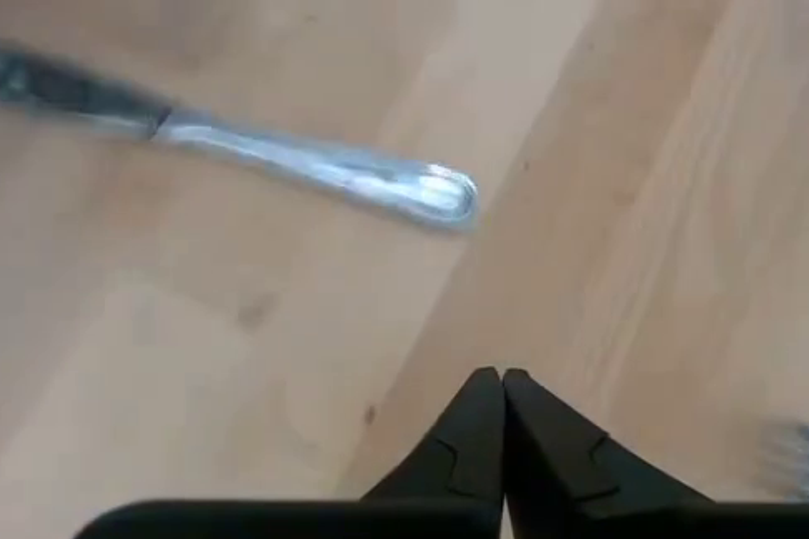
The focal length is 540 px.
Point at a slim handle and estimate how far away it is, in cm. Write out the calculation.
Position in the image: (423, 190)
Opposite edges: (172, 114), (474, 207)
Apparent size = √((474 − 172)² + (207 − 114)²) = 316 px
Real size ≈ 10.5 cm
Depth = focal length × real size ÷ apparent size = 540 × 10.5 ÷ 316 = 17.9 cm
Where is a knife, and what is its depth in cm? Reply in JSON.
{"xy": [5, 74], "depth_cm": 16.9}
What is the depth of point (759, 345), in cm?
20.2
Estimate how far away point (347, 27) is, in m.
0.190
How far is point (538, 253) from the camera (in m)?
0.192
